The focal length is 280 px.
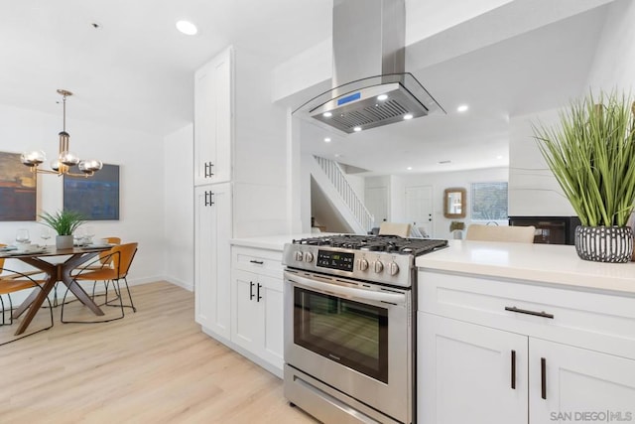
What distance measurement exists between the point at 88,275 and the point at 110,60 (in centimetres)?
217

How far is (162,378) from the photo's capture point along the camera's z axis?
1.91 m

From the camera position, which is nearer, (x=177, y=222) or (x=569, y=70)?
(x=569, y=70)

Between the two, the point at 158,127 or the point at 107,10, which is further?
the point at 158,127

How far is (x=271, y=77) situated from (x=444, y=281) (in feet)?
7.49

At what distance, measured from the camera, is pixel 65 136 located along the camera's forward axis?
10.5 feet

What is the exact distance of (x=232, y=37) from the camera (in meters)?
2.19

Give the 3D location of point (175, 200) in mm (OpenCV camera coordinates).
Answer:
(-2213, -185, 4410)

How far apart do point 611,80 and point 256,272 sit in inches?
98.7

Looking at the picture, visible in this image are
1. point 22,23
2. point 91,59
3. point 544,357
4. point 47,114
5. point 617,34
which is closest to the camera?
point 544,357

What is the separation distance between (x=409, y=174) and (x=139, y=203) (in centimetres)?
778

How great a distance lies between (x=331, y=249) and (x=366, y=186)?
29.7ft

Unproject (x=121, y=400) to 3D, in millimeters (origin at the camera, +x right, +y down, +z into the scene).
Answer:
(-1168, 1124, 1691)

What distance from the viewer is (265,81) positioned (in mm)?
2553

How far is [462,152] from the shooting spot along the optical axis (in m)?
5.87

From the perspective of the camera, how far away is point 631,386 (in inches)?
34.6

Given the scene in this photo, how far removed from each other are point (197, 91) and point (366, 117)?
1.76 metres

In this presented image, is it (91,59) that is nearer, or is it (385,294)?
(385,294)

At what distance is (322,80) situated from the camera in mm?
2215

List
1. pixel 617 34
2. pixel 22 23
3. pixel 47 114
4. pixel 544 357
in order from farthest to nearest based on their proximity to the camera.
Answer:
pixel 47 114
pixel 22 23
pixel 617 34
pixel 544 357

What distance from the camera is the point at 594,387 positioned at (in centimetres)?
93

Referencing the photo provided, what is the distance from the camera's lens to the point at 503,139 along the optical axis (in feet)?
16.0

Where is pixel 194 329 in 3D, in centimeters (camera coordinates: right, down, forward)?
(-117, 112, 272)
